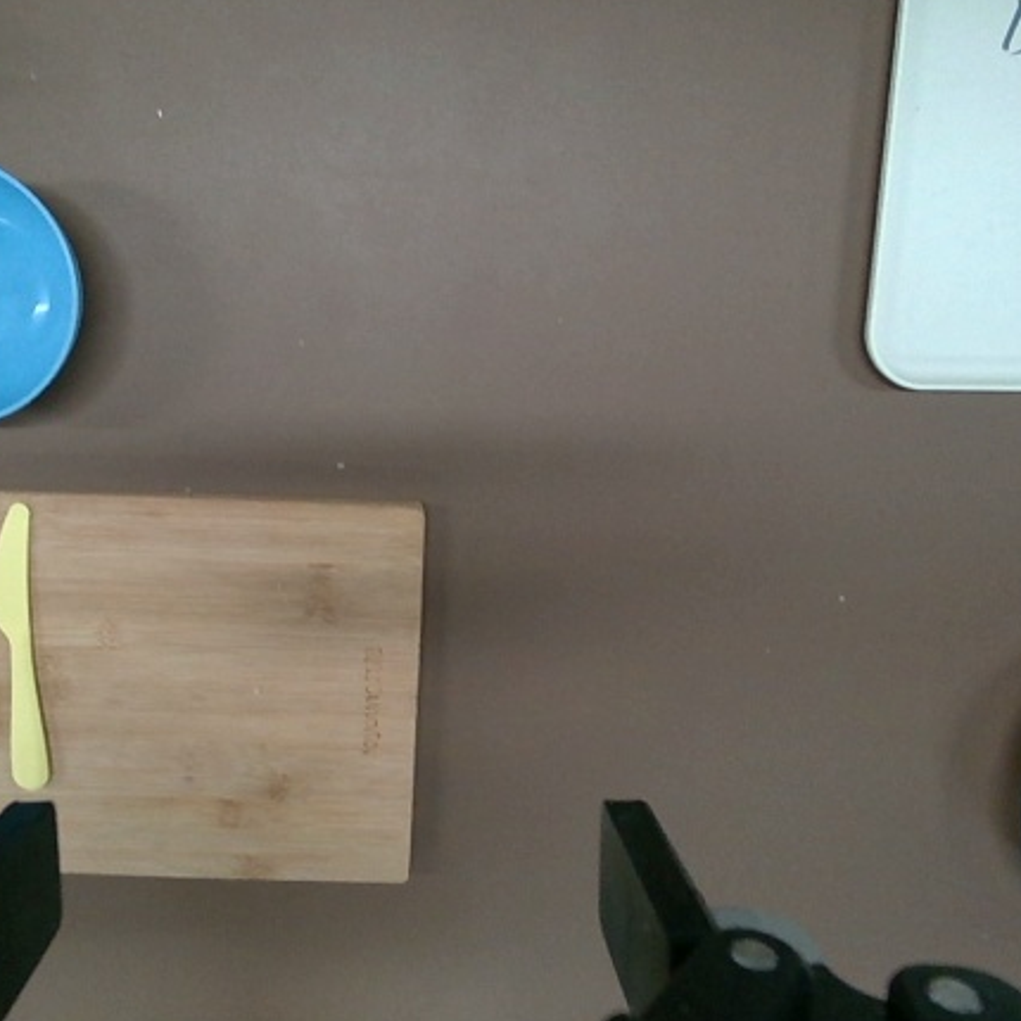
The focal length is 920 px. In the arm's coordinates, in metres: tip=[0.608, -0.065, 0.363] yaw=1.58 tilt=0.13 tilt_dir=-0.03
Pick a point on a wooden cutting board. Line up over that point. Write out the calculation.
Wooden cutting board: pixel (226, 642)
Going straight down, the gripper lands at: (375, 439)
Gap right in the picture ≈ -0.088 m
Gap up in the picture ≈ -0.115 m
Picture right, in the arm's axes = (cos(yaw), sin(yaw)) = (cos(1.58), sin(1.58)) = (-0.009, 1.000)
Picture up, in the arm's axes = (-sin(yaw), cos(yaw)) = (-1.000, -0.009)
Move = gap right × picture right + gap up × picture up = -0.088 × (-0.009, 1.000) + (-0.115) × (-1.000, -0.009) = (0.116, -0.087) m
Target = tip + move = (0.608, -0.065) + (0.116, -0.087) = (0.724, -0.152) m
Distance to move = √(0.116² + (-0.087)²) = 0.145 m
Lined up before moving (within 0.02 m)? 0.145 ≥ 0.02, so no
